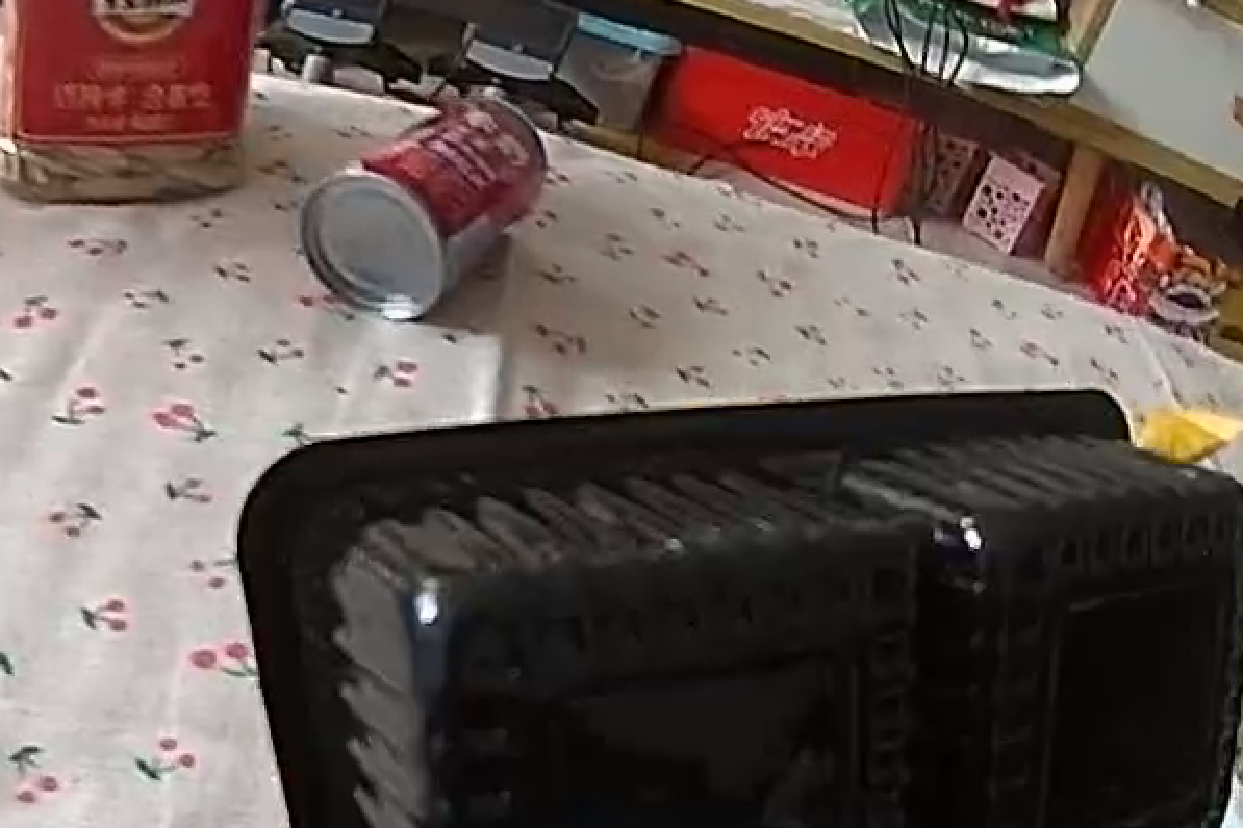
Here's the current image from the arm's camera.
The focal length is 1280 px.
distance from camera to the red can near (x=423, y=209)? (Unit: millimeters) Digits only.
367
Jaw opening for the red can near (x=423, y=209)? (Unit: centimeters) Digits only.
4.6
